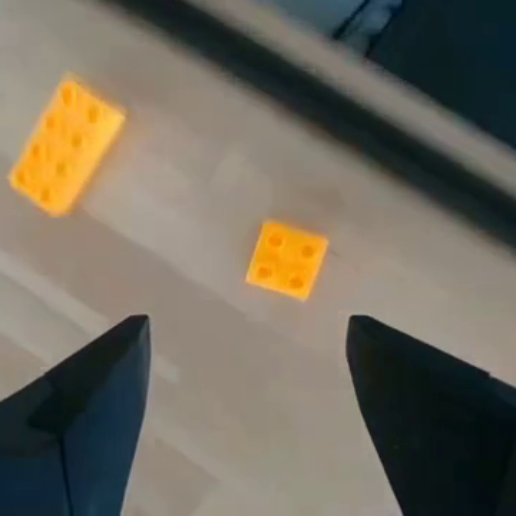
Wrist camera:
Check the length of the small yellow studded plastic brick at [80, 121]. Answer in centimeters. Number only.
6.5
